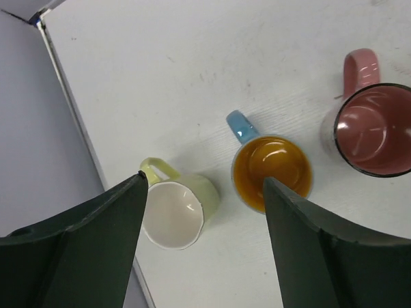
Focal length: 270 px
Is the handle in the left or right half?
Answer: right
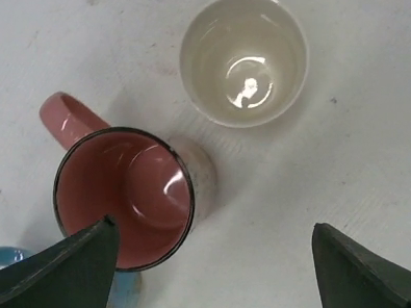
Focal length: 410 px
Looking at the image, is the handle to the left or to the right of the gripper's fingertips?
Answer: left
